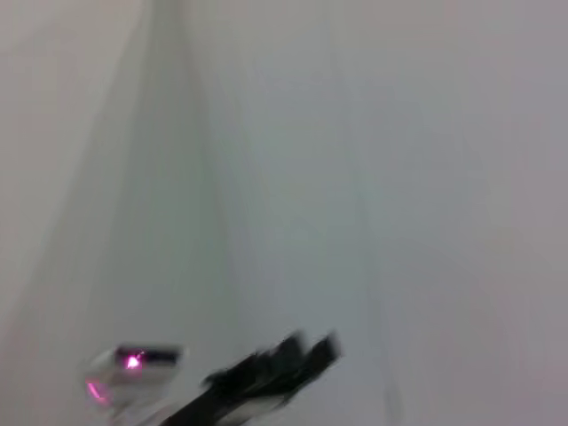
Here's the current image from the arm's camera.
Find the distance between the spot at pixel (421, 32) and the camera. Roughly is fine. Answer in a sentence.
Looking through the camera, the spot at pixel (421, 32) is about 58cm away.
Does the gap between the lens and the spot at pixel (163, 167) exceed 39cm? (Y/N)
Y
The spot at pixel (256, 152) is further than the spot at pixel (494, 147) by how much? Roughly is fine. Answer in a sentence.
The camera's distance to the spot at pixel (256, 152) is greater than its distance to the spot at pixel (494, 147) by 12cm.
